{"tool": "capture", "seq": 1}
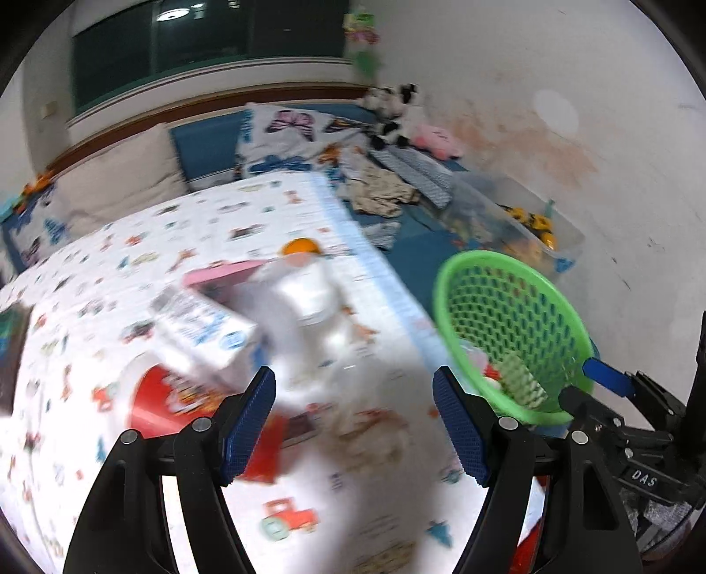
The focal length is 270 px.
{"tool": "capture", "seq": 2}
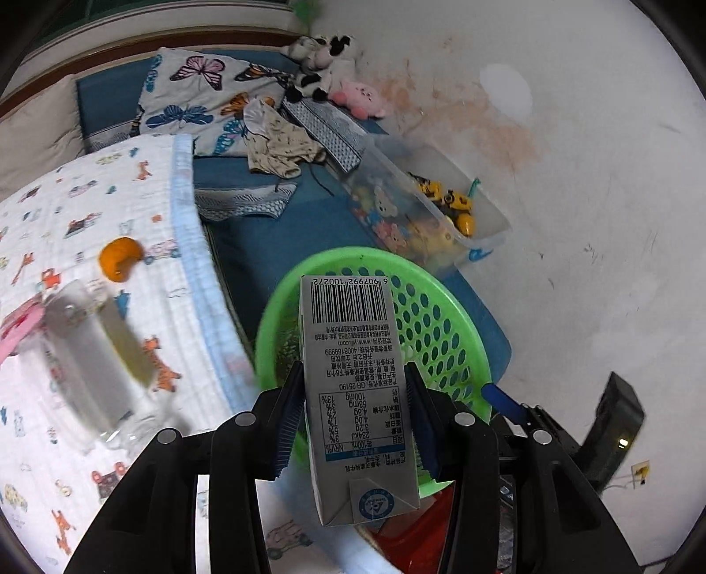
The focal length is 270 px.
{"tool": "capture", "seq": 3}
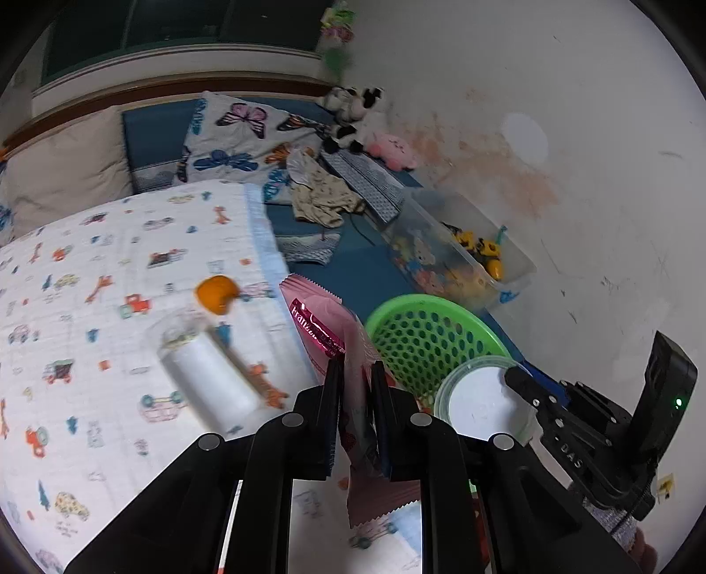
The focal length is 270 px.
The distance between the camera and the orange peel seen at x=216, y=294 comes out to 10.3 in.
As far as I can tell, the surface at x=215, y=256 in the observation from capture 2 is 22.8 in from the camera.
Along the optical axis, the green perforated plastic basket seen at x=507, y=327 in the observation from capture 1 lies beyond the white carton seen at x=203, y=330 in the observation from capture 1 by 9.9 in.
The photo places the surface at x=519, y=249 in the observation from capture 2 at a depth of 27.9 in.
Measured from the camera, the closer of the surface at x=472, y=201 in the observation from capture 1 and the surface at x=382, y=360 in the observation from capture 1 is the surface at x=382, y=360 in the observation from capture 1.
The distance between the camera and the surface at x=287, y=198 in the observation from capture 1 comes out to 17.5 in.
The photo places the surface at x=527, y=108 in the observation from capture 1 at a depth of 25.0 in.
